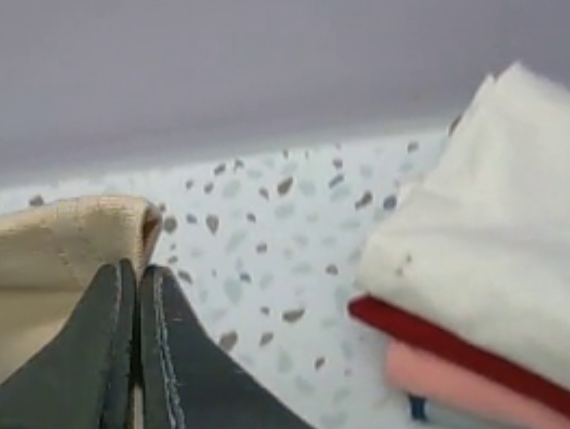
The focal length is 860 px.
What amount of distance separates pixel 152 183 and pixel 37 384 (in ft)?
2.428

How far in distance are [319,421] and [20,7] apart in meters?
0.421

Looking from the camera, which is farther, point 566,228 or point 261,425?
point 566,228

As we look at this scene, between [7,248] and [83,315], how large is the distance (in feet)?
0.166

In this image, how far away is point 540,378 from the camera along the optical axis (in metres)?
0.568

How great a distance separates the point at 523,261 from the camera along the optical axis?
22.56 inches

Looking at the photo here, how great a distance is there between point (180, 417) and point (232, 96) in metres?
0.735

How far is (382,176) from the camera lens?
780mm

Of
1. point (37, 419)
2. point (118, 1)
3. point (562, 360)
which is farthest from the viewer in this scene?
point (118, 1)

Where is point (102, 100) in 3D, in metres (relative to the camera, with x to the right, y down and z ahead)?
(-0.175, -0.109, 0.802)

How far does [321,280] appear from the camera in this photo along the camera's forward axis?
726 millimetres

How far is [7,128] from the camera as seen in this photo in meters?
0.827

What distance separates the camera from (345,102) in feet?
2.692

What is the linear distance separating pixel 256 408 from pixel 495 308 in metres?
0.495

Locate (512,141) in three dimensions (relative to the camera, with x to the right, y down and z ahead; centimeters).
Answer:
(16.3, -5.3, 65.2)

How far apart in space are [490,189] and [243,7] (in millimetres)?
253

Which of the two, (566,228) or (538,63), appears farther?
(538,63)

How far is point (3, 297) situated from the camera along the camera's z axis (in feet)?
0.557

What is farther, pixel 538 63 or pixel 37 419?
pixel 538 63

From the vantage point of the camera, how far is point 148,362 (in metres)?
0.101

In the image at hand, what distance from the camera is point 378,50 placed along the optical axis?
76.8 centimetres

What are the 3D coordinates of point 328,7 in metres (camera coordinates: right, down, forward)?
(0.035, -0.175, 0.728)

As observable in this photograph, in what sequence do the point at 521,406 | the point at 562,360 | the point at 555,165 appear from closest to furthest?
the point at 562,360
the point at 521,406
the point at 555,165
